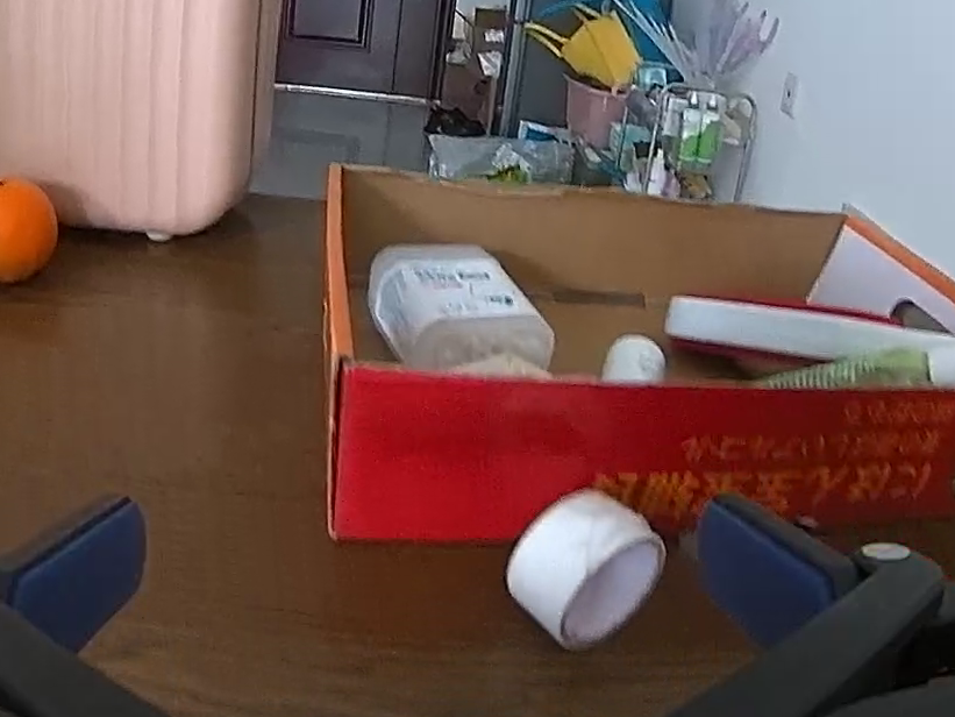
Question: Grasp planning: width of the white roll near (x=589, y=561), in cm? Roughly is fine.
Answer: 4 centimetres

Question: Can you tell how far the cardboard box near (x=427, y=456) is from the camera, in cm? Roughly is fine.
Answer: 28 centimetres

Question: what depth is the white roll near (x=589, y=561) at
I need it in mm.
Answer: 243 millimetres

